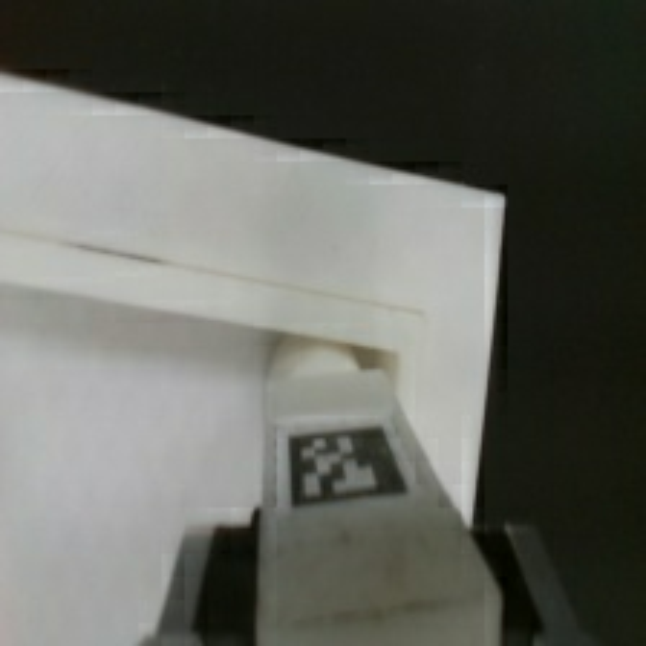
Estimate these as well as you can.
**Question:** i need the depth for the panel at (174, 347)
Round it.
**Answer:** Approximately 0.15 metres

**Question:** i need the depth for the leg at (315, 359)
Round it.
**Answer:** Approximately 0.13 metres

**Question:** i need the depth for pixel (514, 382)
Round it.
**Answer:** Approximately 0.16 metres

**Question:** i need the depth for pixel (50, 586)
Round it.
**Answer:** Approximately 0.15 metres

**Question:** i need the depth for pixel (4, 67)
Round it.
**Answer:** Approximately 0.13 metres

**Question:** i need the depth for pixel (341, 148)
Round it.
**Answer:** Approximately 0.15 metres

